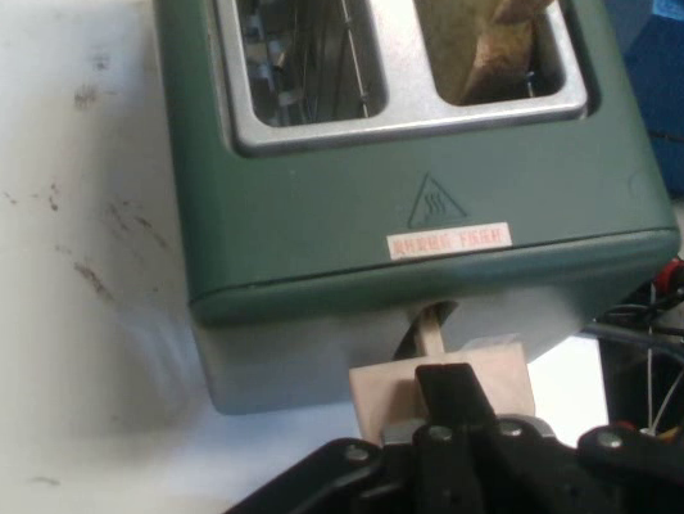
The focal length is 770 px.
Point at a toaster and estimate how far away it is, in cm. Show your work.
Pixel: (349, 201)
Opposite edges: (179, 195), (647, 139)
Size in the image = sqrt((647 - 179)**2 + (195 - 139)**2) = 471 px
Physical size ~ 12.0 cm
Distance from the camera = focal length * physical size / size in the image = 770 * 12.0 / 471 = 19.6 cm
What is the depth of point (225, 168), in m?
0.189
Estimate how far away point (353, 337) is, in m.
0.215
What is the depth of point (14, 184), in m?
0.358
